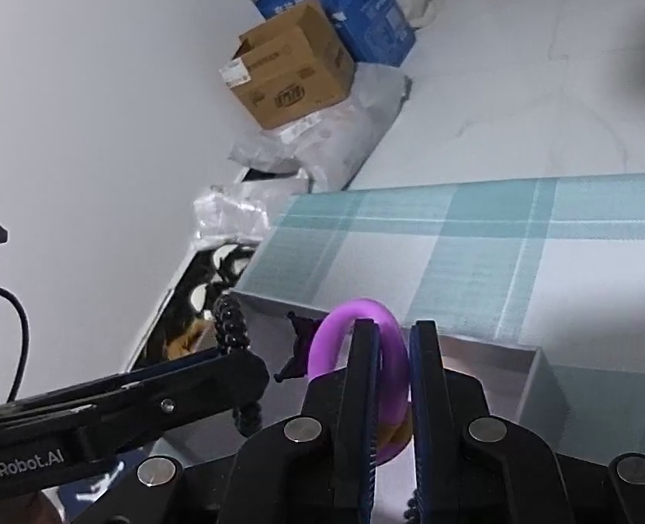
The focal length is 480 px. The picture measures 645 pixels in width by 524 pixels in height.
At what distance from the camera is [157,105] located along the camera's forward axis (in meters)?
1.066

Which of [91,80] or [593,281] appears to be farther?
[91,80]

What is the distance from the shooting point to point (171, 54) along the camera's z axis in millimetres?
1069

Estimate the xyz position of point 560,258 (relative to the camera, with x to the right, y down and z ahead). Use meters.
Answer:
(0.125, 0.000, 0.232)

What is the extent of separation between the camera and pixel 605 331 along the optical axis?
0.637 feet

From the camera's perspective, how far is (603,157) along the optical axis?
735mm

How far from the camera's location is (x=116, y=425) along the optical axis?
4.87 inches

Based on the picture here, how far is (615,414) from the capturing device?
0.171 m

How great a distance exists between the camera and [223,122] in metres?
1.201

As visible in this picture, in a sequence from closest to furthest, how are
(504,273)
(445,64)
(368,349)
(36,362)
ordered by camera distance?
(368,349), (504,273), (36,362), (445,64)

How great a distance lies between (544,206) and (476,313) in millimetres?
76

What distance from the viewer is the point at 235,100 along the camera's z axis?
122.0 cm

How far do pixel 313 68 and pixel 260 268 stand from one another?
80.6cm

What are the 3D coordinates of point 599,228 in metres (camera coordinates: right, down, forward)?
(0.148, -0.015, 0.226)

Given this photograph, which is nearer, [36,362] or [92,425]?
[92,425]

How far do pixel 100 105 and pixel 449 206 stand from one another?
0.940 metres

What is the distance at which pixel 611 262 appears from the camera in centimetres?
21.0

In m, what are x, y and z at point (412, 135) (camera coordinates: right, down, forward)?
(0.209, -0.296, 1.082)

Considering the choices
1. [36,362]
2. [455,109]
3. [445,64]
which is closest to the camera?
[36,362]

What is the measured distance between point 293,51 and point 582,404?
39.90 inches

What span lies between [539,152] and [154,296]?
91.8 cm

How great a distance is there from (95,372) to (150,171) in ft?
1.593

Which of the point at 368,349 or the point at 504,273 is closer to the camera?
the point at 368,349
